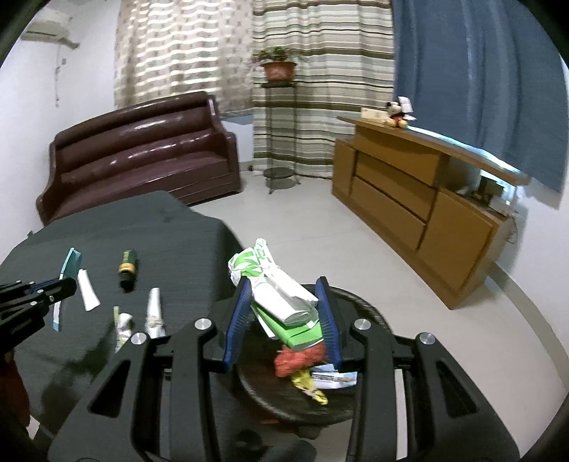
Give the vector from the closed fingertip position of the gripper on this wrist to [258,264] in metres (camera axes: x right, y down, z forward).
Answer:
(-0.017, -0.016, 0.002)

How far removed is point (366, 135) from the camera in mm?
1103

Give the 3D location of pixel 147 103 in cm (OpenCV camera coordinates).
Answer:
(-127.3, -118.5, 148.4)

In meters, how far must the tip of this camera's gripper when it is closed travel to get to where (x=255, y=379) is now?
0.203

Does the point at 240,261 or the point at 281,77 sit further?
the point at 281,77

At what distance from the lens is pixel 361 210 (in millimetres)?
1420

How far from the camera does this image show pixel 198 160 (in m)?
1.635

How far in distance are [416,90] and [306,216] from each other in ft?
4.012

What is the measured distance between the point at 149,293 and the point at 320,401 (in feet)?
0.967

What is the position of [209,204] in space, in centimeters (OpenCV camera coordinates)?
(-60.6, -21.8, 169.6)

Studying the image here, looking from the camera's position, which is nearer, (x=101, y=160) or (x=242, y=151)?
(x=101, y=160)

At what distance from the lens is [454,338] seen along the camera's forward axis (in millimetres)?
648

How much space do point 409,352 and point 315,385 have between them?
1.002ft

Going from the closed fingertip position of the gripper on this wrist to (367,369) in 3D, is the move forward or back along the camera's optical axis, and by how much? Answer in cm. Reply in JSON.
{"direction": "back", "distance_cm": 7.5}

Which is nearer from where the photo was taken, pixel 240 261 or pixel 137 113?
pixel 240 261

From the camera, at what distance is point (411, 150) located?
81.6cm

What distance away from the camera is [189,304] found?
215 mm

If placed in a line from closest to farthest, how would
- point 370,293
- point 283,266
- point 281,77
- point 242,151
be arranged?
point 370,293 < point 283,266 < point 281,77 < point 242,151

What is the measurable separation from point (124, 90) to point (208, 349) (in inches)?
98.68

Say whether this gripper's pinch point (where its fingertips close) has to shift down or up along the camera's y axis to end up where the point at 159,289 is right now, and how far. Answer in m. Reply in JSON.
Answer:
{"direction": "down", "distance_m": 0.034}

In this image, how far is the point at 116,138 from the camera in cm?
141.9

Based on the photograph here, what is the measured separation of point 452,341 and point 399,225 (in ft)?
2.152

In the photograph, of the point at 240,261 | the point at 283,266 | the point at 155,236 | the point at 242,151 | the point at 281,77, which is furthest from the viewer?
the point at 242,151

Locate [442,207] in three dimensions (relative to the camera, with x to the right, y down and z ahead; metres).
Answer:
(0.665, -0.102, 0.749)

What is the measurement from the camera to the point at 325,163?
1954mm

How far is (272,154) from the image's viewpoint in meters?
1.957

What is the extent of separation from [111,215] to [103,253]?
188mm
